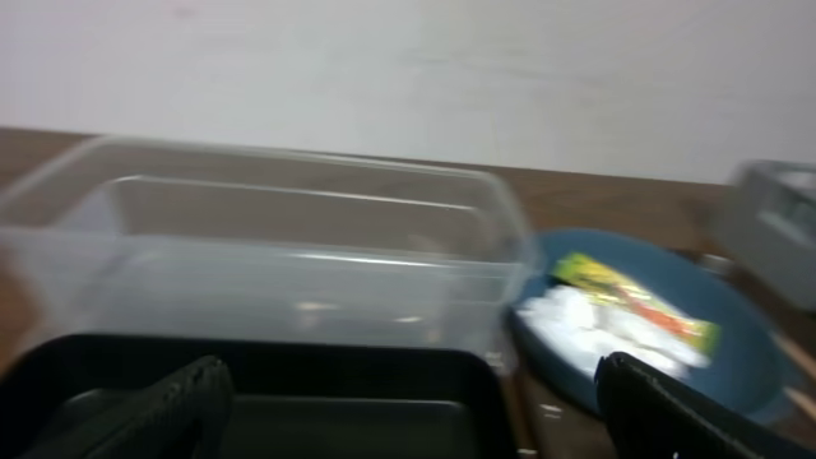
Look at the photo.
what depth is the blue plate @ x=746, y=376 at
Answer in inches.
11.6

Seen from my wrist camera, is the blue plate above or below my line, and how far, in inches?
down by 6.0

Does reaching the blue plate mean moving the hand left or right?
right

